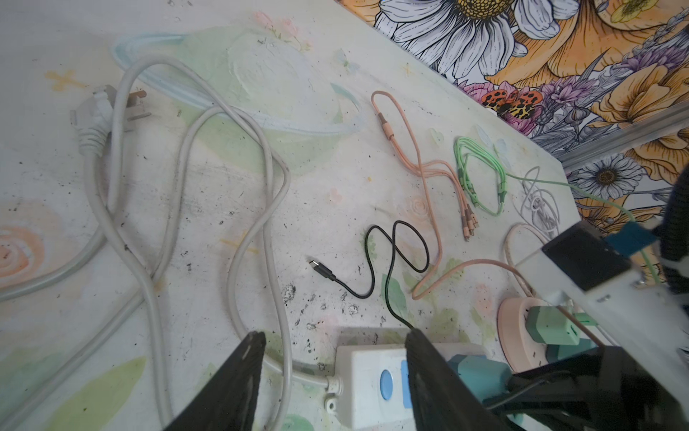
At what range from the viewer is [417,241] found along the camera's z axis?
1.050 ft

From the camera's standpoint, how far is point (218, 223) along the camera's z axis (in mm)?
213

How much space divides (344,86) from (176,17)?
0.210m

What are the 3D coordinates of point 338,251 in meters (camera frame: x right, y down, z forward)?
(0.003, 0.044, 0.260)

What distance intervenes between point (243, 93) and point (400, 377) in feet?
1.020

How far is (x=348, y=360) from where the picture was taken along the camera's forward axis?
202 mm

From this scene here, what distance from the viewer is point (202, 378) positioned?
0.569 feet

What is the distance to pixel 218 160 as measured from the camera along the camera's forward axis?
23.1 cm

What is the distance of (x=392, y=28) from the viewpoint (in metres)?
0.491

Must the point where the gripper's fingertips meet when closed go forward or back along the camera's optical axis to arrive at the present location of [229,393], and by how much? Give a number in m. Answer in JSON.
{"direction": "back", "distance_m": 0.027}

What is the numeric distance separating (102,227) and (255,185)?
0.115 metres

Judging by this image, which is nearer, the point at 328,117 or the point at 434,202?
the point at 328,117

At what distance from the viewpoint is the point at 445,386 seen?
0.069 meters

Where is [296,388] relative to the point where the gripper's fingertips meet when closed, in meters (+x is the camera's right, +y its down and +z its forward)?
(-0.032, 0.089, 0.105)

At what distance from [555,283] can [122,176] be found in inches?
12.51

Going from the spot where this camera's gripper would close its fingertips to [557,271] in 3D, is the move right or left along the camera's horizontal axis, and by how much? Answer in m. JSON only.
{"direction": "right", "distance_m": 0.140}

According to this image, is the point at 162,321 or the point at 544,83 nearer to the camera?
the point at 162,321

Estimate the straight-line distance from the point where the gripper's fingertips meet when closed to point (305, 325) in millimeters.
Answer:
137

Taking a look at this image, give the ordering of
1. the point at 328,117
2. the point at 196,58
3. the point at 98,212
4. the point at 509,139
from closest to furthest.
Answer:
the point at 98,212
the point at 196,58
the point at 328,117
the point at 509,139

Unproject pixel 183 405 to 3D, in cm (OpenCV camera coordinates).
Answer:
(-10.3, 12.6, 16.4)

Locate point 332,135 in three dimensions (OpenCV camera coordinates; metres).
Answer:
(-0.004, -0.087, 0.312)

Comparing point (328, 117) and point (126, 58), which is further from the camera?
point (328, 117)

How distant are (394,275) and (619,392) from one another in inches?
6.93

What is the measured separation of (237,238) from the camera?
0.216m

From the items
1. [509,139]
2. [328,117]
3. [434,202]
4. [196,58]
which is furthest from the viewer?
[509,139]

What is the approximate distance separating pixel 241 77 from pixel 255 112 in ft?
0.146

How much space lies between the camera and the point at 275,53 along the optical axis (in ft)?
1.029
